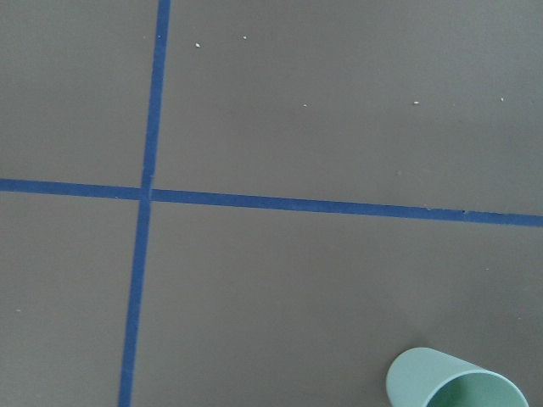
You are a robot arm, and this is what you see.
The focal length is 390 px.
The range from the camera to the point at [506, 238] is 31.6 centimetres.
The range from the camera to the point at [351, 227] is 30.6 centimetres.
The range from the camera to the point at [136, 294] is 29.3 centimetres.
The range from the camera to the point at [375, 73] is 31.3 centimetres.
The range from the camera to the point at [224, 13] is 30.5 centimetres.
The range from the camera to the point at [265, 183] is 30.2 centimetres.
